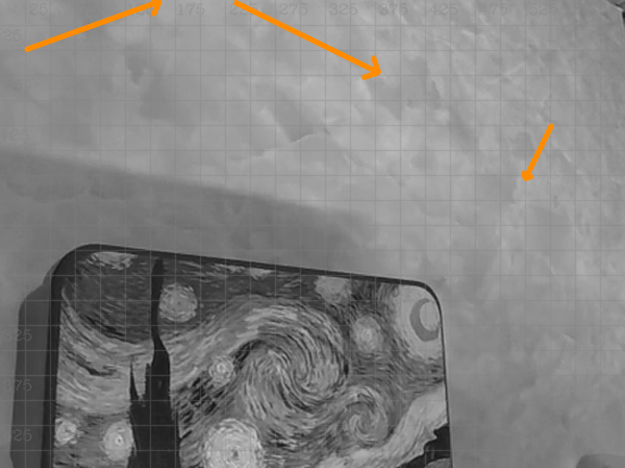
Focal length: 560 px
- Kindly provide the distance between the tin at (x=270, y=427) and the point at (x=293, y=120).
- 20 centimetres
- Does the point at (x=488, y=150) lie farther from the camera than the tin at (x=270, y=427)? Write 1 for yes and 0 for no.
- 1
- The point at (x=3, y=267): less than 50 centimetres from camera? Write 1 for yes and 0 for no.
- 1
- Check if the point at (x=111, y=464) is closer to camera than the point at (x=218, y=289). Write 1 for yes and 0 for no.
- 1
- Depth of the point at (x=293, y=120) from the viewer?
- 34 centimetres
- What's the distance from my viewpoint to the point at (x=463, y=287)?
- 40 centimetres
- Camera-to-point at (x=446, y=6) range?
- 47 centimetres
